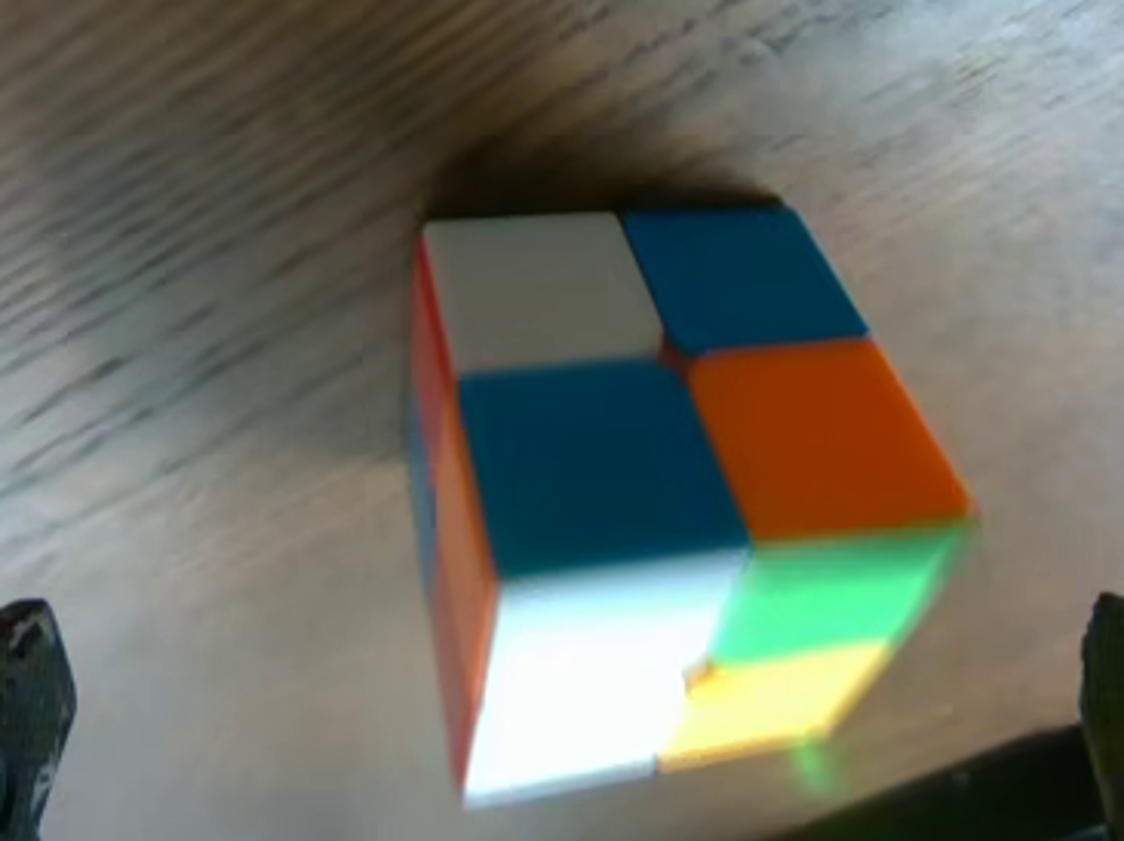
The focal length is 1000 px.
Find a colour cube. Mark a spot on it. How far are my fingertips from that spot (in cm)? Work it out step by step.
Where the fingertips would meet: at (547, 656), depth ≈ 9.5 cm
Colour cube: at (692, 498), depth ≈ 9.4 cm
Forward = object depth − fingertip depth = 9.4 − 9.5 = -0.1 cm
Right of the fingertips ≈ 1.4 cm
Down from the fingertips ≈ -1.5 cm
Total distance = √(forward² + right² + down²) = √((-0.1)² + 1.4² + (-1.5)²) = 2.1 cm
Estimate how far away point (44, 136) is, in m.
0.10
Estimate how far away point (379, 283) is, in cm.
12.6
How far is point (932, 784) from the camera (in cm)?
34.6
